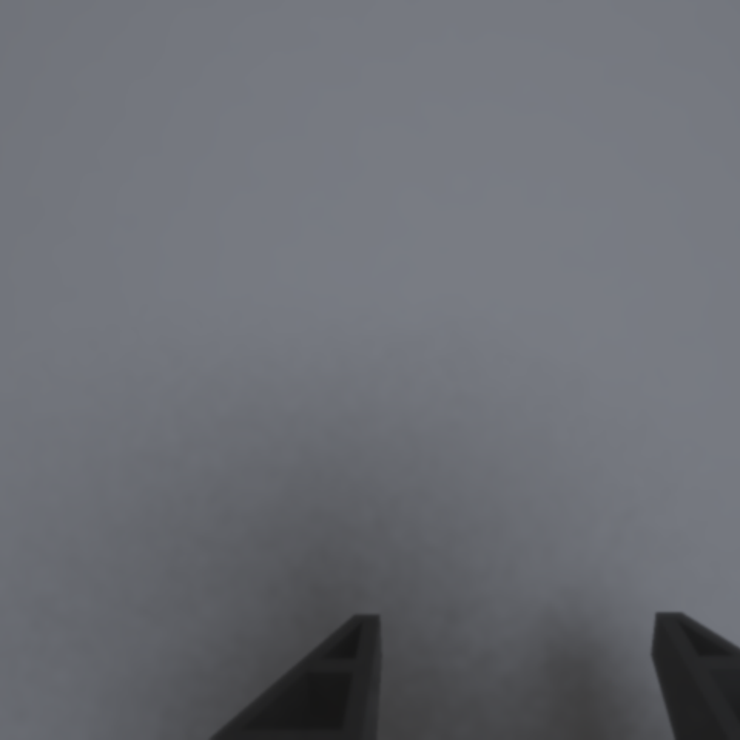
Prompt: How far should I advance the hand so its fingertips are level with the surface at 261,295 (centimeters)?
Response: 6.0 cm.

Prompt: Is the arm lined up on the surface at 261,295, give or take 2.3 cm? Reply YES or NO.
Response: NO

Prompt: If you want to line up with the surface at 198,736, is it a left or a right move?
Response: Left!

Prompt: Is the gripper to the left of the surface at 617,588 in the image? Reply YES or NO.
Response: YES

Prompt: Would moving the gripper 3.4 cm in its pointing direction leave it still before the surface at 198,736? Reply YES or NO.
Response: NO

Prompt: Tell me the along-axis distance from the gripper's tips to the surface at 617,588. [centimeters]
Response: That'd be 3.2 cm.

